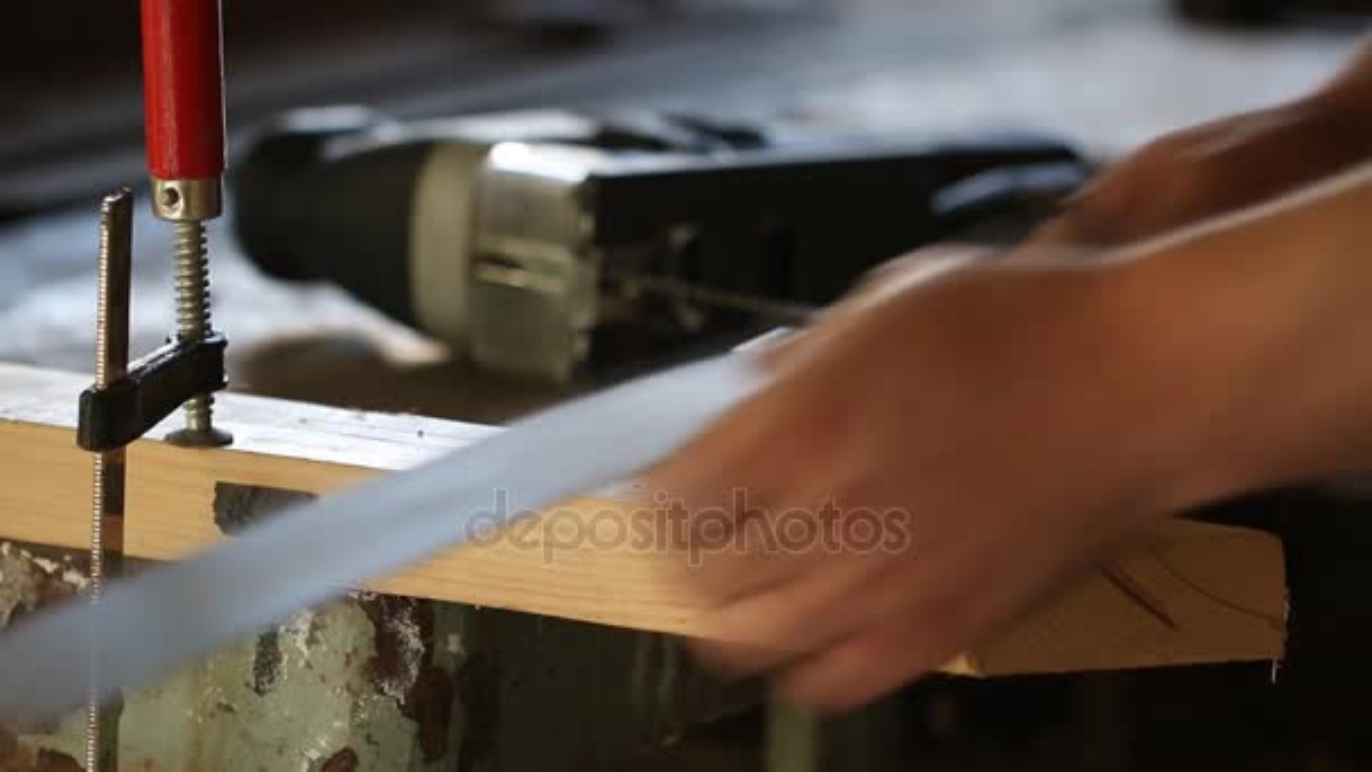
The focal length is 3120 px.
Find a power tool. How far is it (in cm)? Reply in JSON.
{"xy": [605, 217], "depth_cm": 112.7}
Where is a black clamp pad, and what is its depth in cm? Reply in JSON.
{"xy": [150, 393], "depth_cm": 85.3}
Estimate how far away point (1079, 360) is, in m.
0.687
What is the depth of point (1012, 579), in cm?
70.1
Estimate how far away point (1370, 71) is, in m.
0.900
